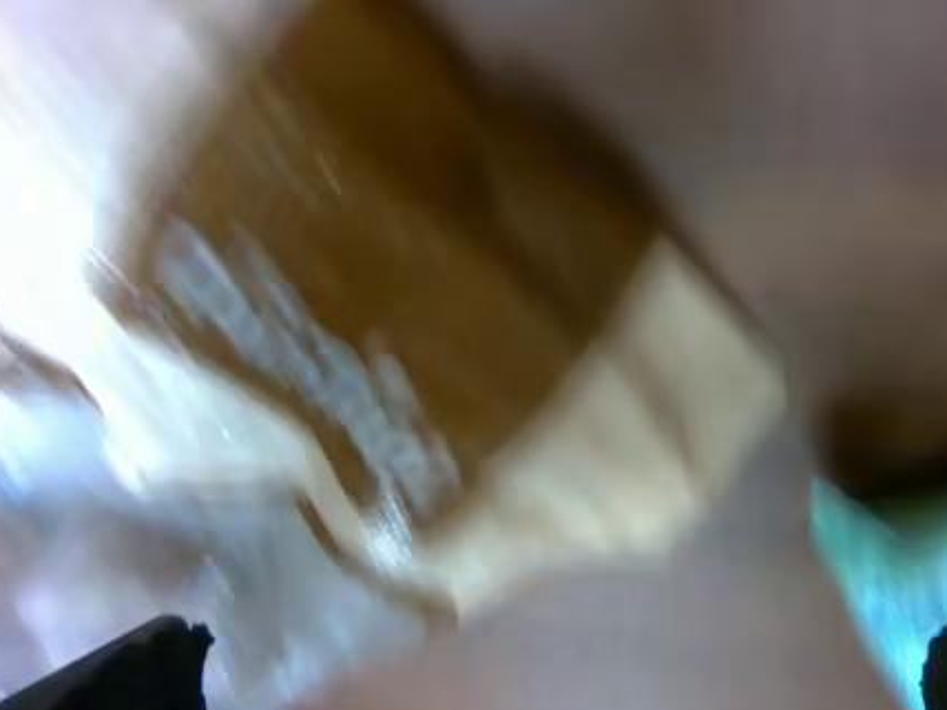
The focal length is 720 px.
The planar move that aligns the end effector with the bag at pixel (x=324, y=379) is 0.056 meters left and 0.010 meters up.
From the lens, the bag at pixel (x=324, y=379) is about 0.156 meters away.
